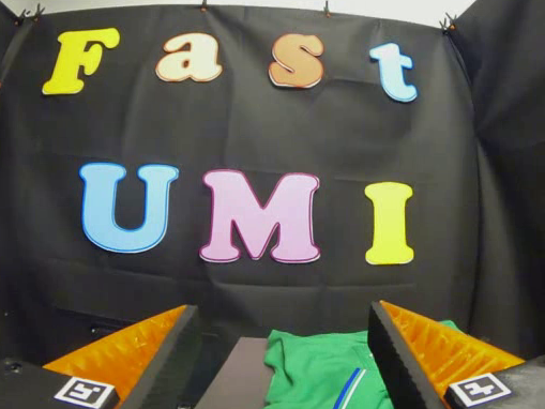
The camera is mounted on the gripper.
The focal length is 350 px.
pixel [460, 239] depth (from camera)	1.05 m
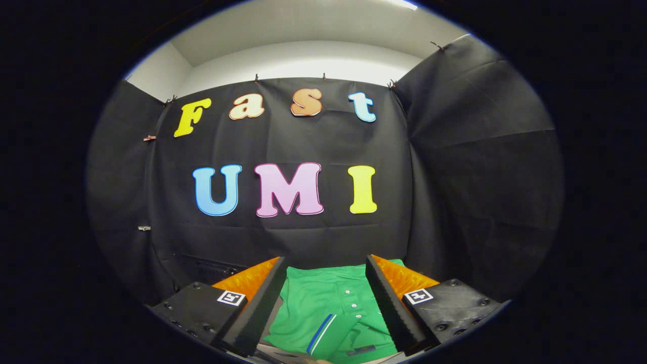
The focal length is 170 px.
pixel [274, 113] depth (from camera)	0.88 m
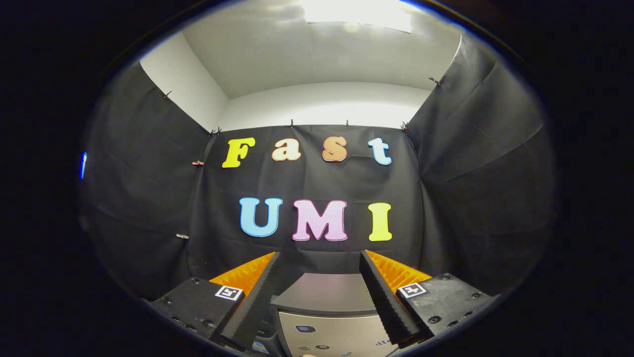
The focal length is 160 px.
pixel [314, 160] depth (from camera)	1.22 m
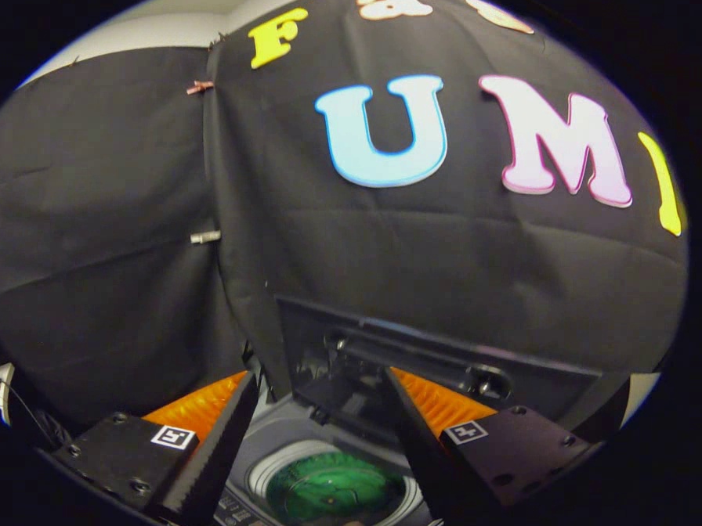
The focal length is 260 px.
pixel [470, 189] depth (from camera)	0.48 m
